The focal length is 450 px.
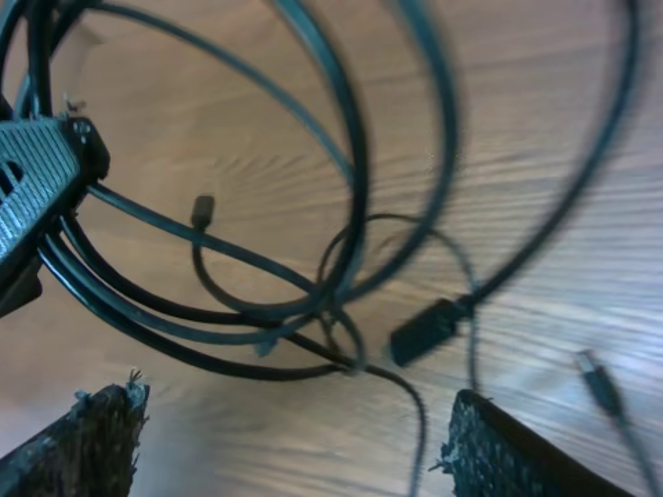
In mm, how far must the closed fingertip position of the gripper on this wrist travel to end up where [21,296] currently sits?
109

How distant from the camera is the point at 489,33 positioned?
0.432m

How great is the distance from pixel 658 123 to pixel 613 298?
13.5 centimetres

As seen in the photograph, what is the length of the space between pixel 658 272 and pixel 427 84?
25.5 cm

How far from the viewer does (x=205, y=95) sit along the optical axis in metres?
0.626

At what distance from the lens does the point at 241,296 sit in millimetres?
492

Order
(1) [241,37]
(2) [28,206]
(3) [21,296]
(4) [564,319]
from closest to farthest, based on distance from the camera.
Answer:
(2) [28,206] < (3) [21,296] < (4) [564,319] < (1) [241,37]

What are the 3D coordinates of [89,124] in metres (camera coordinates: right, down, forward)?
(-0.067, -0.034, 0.119)

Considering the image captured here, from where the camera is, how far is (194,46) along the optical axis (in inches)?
26.48

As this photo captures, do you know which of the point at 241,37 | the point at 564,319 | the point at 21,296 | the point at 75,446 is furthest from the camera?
the point at 241,37

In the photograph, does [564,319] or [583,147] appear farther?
[583,147]

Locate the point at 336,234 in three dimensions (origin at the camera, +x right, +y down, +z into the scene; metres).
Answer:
(0.004, -0.015, 0.454)

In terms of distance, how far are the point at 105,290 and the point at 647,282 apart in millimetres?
342

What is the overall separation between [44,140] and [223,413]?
1.340ft

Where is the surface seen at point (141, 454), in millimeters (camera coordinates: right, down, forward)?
(-219, 238, 501)

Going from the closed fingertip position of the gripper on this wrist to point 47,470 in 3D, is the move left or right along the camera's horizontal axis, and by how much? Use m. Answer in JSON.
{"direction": "left", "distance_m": 0.031}

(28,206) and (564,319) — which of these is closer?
(28,206)

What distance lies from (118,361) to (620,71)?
614mm

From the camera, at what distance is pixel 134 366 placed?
546 millimetres

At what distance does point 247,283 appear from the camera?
0.492 m

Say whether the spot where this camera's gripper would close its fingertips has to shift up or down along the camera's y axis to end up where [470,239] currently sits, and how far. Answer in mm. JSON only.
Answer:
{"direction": "up", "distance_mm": 42}

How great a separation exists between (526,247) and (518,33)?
203 millimetres

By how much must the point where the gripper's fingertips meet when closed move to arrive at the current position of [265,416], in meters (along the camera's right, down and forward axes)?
(-0.058, 0.130, 0.341)

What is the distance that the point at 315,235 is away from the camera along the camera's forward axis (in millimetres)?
466

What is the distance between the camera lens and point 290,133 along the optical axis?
20.62 inches

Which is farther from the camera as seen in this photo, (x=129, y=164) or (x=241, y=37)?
(x=129, y=164)

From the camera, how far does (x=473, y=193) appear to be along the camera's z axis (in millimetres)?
397
